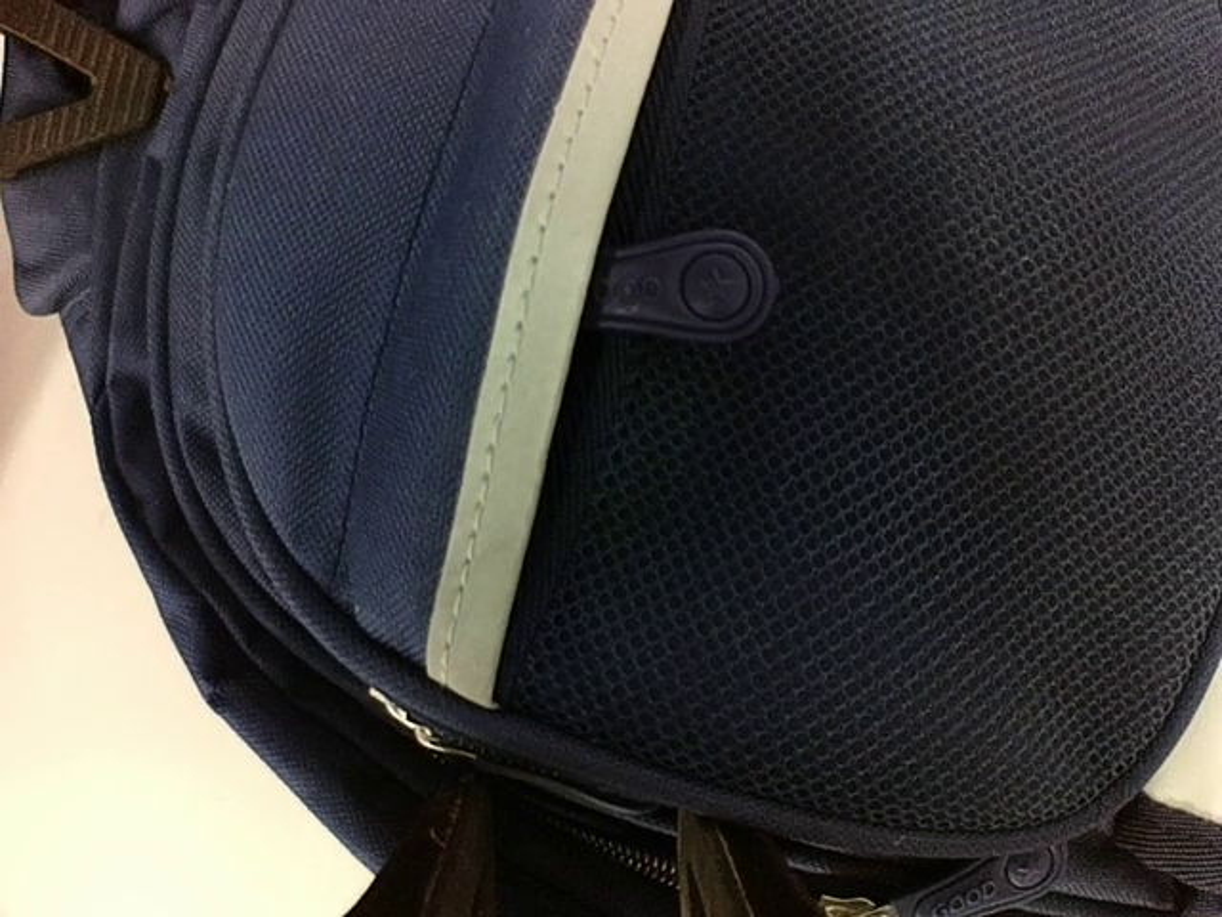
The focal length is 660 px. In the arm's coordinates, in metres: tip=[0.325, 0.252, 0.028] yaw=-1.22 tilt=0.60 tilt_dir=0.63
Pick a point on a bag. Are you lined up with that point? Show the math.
Bag: at (655, 421)
Where the gripper would land if it went straight down: (611, 789)
Gap right in the picture ≈ 0.008 m
Gap up in the picture ≈ 0.054 m
Picture right, in the arm's axes = (cos(yaw), sin(yaw)) = (cos(-1.22), sin(-1.22)) = (0.344, -0.939)
Picture up, in the arm's axes = (-sin(yaw), cos(yaw)) = (0.939, 0.344)
Move = gap right × picture right + gap up × picture up = 0.008 × (0.344, -0.939) + 0.054 × (0.939, 0.344) = (0.053, 0.011) m
Goal = tip + move = (0.325, 0.252) + (0.053, 0.011) = (0.378, 0.263) m
Distance to move = √(0.053² + 0.011²) = 0.054 m
Lined up (within 0.02 m)? 0.054 ≥ 0.02, so no
